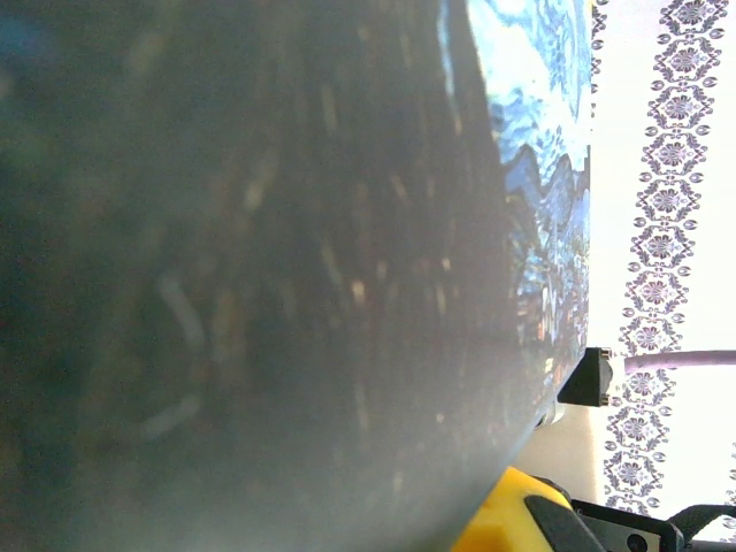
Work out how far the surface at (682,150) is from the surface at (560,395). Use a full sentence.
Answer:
The surface at (560,395) lies at a distance from the surface at (682,150) of about 55.7 centimeters.
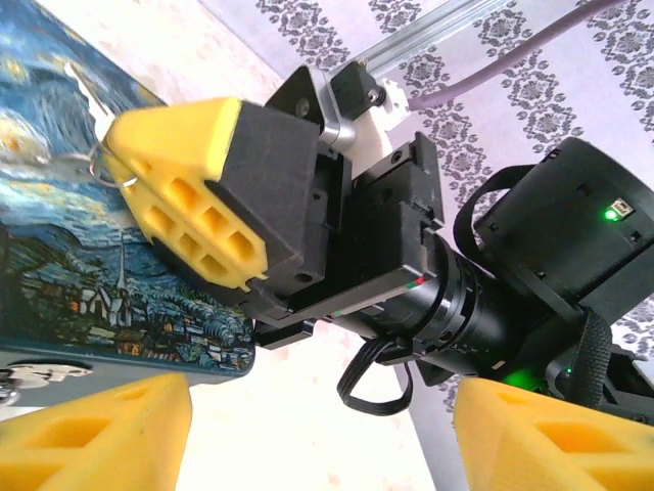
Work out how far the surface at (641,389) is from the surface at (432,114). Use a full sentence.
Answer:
The surface at (432,114) lies at a distance from the surface at (641,389) of about 58.0 centimeters.
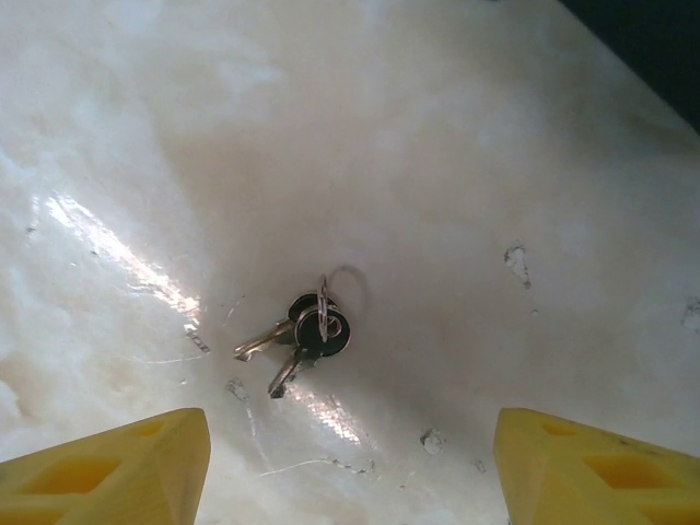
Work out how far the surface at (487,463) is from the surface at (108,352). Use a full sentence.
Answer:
The surface at (108,352) lies at a distance from the surface at (487,463) of about 10.8 centimeters.
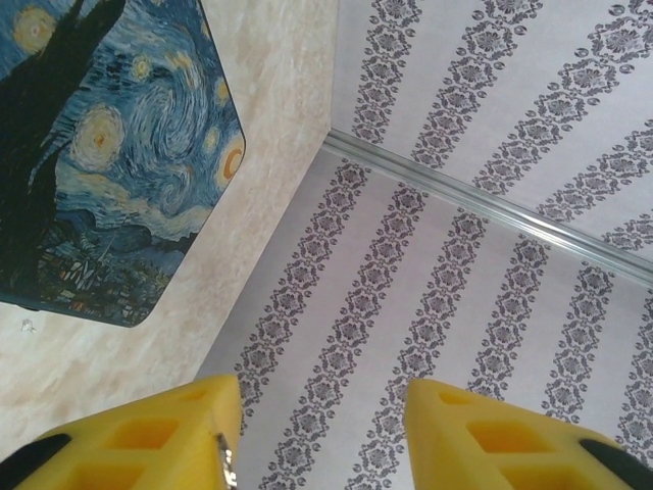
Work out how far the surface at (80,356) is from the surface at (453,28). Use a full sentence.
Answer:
The surface at (453,28) lies at a distance from the surface at (80,356) of about 57.8 centimeters.
